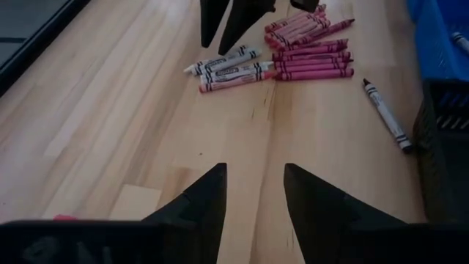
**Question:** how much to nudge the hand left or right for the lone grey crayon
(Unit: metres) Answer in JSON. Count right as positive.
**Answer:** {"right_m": 0.136}

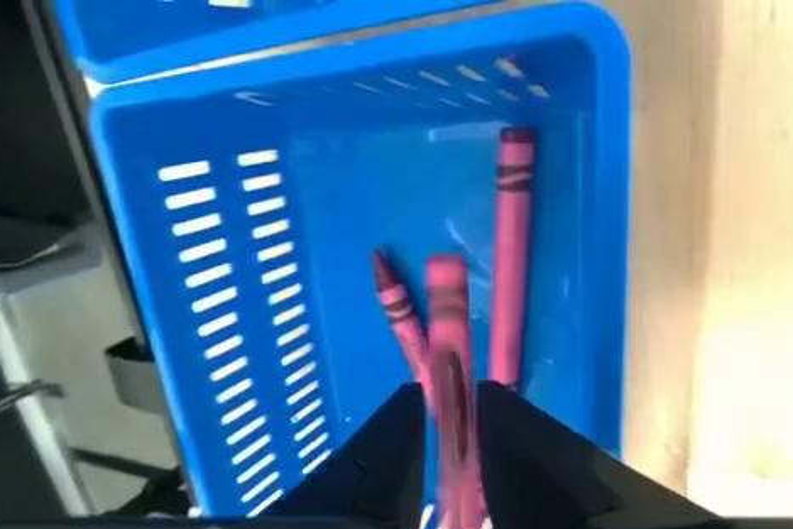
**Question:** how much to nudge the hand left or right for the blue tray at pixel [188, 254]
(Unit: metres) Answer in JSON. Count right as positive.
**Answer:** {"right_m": -0.065}

